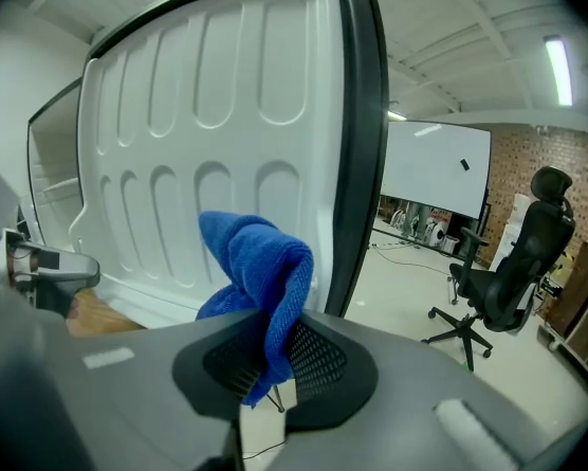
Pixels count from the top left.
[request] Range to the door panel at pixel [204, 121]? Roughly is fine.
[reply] Roughly 4 in.
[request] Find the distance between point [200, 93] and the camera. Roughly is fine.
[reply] It's about 4 in away.
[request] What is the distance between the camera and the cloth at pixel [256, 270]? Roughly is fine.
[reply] It's about 3 in away.
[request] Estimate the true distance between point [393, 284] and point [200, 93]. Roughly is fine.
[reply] I'd say 80 in.
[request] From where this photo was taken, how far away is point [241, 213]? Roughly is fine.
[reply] Maybe 5 in.
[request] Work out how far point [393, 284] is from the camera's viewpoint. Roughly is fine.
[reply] The camera is 63 in from point [393, 284].
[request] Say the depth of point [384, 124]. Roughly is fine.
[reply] Around 4 in.
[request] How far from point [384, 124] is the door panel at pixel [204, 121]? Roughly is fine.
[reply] 6 in or so.
